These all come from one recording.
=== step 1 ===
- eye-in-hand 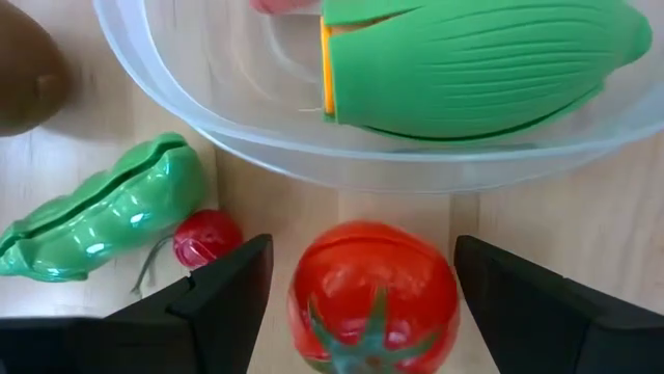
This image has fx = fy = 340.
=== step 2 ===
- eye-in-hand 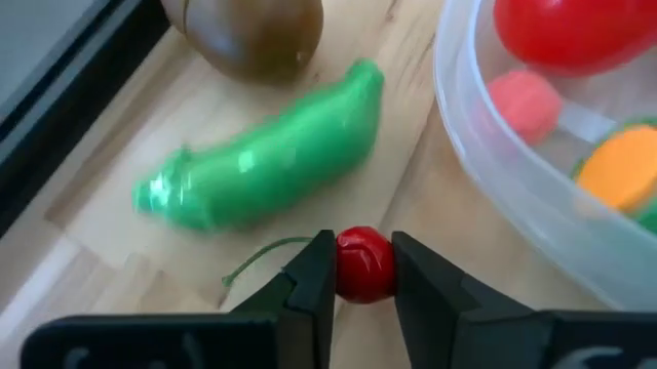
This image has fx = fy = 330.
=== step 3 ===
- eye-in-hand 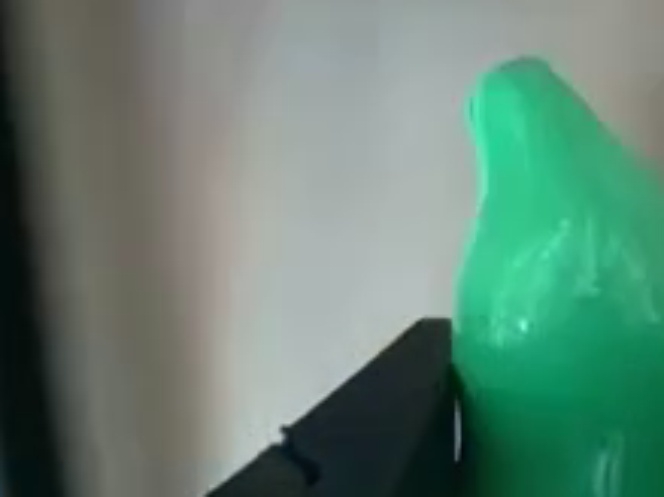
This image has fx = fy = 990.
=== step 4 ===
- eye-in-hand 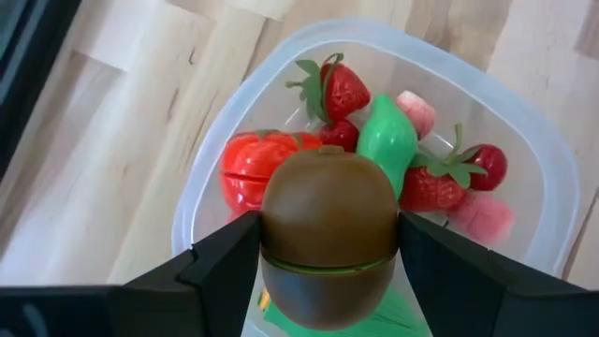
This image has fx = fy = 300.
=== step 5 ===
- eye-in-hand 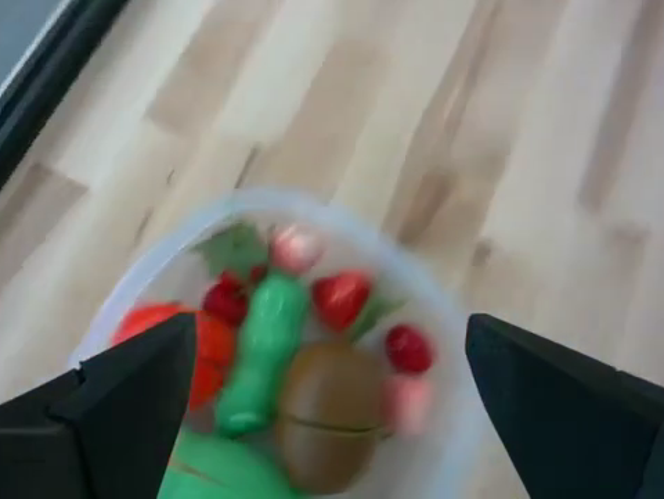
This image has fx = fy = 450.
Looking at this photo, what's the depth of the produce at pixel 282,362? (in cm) I'd estimate 20.7 cm.
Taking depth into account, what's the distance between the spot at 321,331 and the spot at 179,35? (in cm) About 21.5 cm apart.
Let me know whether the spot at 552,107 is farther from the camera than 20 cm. yep
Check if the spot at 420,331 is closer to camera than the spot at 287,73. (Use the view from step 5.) yep
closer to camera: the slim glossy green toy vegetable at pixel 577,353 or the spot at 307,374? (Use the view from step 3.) The slim glossy green toy vegetable at pixel 577,353 is closer.
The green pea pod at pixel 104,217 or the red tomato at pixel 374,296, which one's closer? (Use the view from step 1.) The red tomato is the nearer one.
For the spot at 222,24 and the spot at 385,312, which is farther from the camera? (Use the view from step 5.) The spot at 222,24 is further away.
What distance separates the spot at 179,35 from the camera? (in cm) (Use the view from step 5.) That's 28.8 cm.
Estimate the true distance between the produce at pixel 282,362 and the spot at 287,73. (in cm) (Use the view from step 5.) I'd say 18.4 cm.
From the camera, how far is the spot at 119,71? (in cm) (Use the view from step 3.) Looks like 13.6 cm.
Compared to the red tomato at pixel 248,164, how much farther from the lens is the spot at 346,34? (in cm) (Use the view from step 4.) 5.2 cm.
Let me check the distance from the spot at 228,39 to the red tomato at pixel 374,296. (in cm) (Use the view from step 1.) Roughly 11.2 cm in a straight line.
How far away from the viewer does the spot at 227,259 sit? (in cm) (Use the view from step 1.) It's about 8.5 cm away.
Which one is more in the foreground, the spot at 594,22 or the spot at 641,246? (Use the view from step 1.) the spot at 594,22
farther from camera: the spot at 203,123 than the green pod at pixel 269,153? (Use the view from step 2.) yep
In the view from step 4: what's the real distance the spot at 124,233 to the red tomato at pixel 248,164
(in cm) Estimated: 11.2 cm.
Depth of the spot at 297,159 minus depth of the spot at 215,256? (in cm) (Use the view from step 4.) 3.6 cm more distance.
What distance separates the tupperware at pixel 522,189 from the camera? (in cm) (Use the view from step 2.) About 8.0 cm from the camera.
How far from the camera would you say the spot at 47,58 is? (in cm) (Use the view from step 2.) 13.9 cm, roughly.
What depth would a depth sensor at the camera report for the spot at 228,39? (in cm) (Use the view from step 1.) Approximately 13.3 cm.
